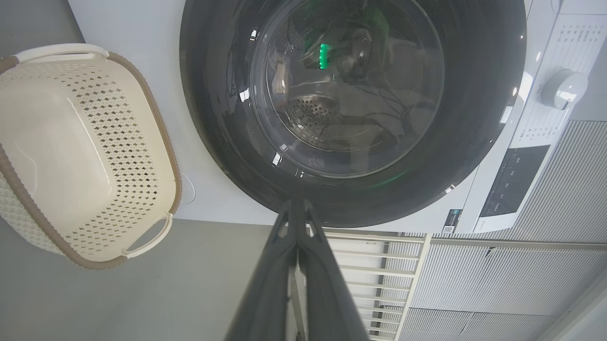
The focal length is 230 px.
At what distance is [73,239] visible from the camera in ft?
1.126

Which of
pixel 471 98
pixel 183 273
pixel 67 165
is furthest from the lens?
pixel 183 273

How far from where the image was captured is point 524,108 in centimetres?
32.4

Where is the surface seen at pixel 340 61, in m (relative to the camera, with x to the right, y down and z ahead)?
(0.055, -0.156, 0.341)

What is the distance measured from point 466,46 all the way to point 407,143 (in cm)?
14.5

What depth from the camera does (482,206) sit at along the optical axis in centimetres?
41.9

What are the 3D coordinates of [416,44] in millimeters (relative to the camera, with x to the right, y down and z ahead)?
(149, -161, 298)

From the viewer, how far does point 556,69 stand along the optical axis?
0.967 ft

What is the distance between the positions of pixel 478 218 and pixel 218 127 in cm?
50.3

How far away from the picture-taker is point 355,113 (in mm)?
365

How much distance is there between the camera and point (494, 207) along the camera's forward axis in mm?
420

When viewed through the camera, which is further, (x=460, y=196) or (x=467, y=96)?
(x=460, y=196)

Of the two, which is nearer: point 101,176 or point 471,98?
point 471,98

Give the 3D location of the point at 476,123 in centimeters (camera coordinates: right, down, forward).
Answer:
(22.9, -5.7, 30.0)

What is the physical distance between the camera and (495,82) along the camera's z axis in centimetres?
26.9

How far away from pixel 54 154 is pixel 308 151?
1.375 feet

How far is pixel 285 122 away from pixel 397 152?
19.4 cm

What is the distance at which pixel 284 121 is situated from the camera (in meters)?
0.404

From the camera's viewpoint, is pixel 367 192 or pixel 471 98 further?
pixel 367 192

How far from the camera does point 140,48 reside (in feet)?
1.181

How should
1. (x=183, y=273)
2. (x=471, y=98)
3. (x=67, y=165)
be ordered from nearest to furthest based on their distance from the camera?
(x=471, y=98) < (x=67, y=165) < (x=183, y=273)

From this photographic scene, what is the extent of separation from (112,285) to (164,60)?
438mm

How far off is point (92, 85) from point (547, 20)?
0.657 m
